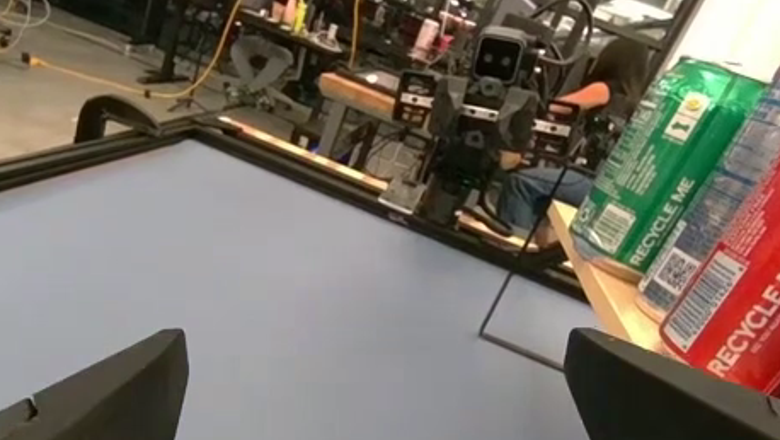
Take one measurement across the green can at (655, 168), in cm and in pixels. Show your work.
Real size ≈ 12.8 cm
Opposite edges: (596, 263), (721, 66)
Size in pixels = sqrt((721 - 596)^2 + (263 - 66)^2) = 233 px
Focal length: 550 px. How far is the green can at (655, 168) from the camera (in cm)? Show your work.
Depth = focal length * real size / size in pixels = 550 * 12.8 / 233 = 30.2 cm
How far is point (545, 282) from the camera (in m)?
0.770
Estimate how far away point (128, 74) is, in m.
4.383
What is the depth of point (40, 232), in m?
0.452
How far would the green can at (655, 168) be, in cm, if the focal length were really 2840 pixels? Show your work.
Depth = focal length * real size / size in pixels = 2840 * 12.8 / 233 = 156.0 cm
